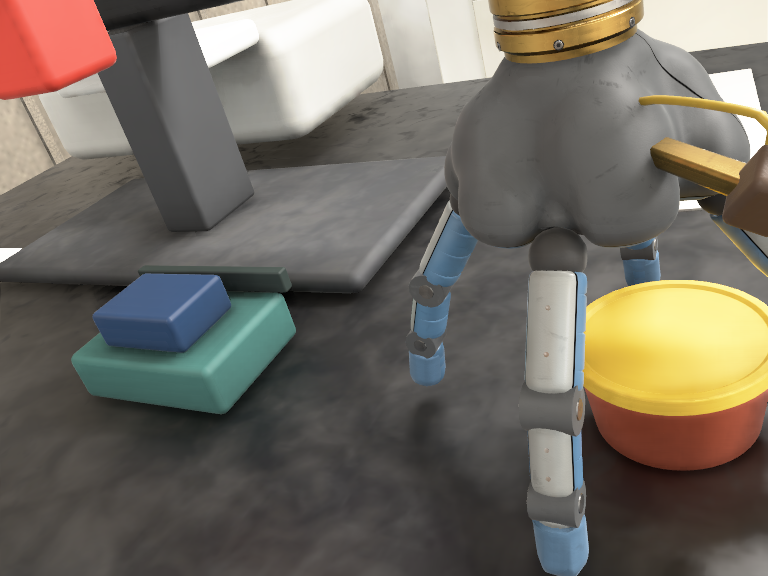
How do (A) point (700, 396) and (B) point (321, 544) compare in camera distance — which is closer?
(A) point (700, 396)

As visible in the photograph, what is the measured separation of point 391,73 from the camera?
3645 mm

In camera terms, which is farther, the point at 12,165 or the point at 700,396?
the point at 12,165

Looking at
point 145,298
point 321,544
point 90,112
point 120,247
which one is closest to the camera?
point 321,544

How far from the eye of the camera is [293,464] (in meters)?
0.432

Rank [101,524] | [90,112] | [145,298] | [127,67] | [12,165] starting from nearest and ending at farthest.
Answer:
[101,524], [145,298], [127,67], [90,112], [12,165]

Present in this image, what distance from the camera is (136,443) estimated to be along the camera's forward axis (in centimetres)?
49.1

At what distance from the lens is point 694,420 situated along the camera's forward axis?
0.329 metres

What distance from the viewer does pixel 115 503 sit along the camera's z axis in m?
0.442

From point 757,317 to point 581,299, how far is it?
13.6cm

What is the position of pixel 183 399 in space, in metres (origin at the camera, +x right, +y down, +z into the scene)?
(-0.139, 0.077, 0.490)

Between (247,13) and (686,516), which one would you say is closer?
(686,516)

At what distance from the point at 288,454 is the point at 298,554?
8.0cm

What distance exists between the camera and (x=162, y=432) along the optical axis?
0.495 m

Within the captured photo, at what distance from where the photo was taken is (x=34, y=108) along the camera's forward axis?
1.904 metres

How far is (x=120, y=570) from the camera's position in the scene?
0.393 meters

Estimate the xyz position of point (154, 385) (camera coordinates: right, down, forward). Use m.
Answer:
(-0.161, 0.069, 0.497)

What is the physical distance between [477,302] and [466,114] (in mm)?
250

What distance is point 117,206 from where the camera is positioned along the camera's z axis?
89.0 cm

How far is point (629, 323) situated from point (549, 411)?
12.7cm

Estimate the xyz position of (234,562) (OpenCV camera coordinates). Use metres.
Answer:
(-0.080, 0.147, 0.377)

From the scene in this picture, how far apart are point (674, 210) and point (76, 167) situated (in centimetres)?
117.3

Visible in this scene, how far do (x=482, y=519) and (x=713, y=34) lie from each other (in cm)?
209.7
